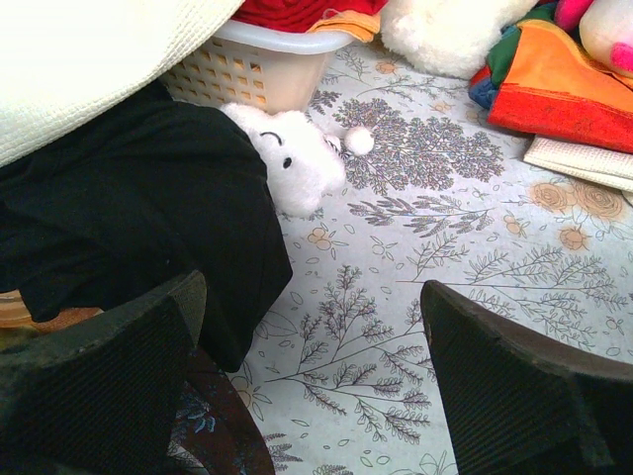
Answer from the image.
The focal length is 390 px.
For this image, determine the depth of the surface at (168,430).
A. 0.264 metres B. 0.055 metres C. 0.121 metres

C. 0.121 metres

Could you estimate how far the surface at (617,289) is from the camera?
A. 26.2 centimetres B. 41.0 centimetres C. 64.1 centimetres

A. 26.2 centimetres

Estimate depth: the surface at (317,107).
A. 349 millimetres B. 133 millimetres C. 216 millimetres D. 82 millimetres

A. 349 millimetres

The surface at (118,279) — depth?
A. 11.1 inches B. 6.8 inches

B. 6.8 inches

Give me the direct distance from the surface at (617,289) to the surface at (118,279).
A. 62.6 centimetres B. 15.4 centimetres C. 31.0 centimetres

C. 31.0 centimetres

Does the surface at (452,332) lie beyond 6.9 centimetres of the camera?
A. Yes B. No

A. Yes

